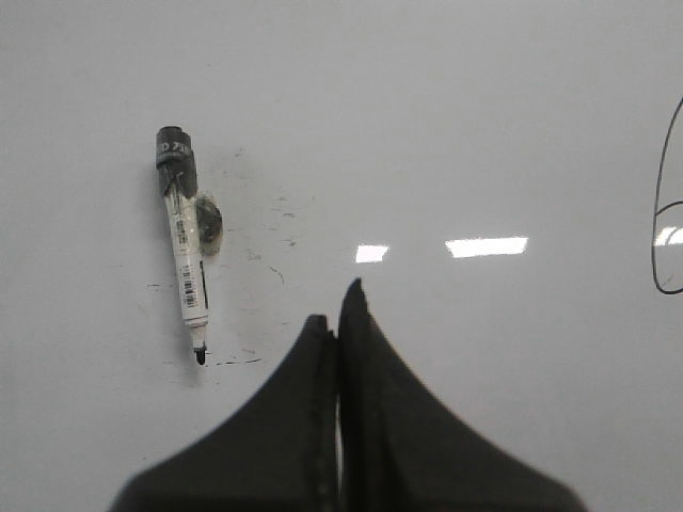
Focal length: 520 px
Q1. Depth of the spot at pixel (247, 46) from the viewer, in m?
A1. 0.340 m.

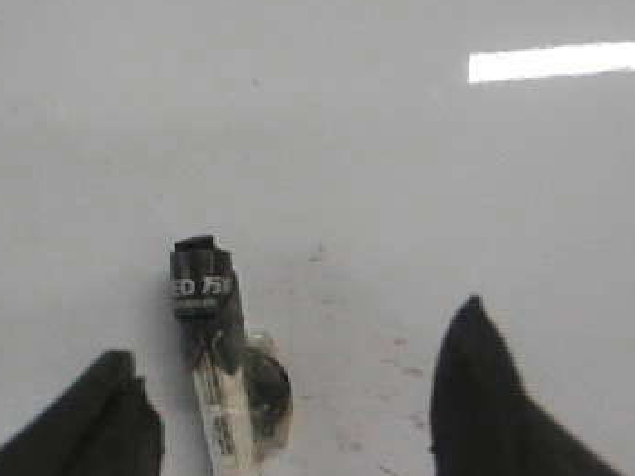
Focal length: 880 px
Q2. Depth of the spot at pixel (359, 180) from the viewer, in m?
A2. 0.289 m.

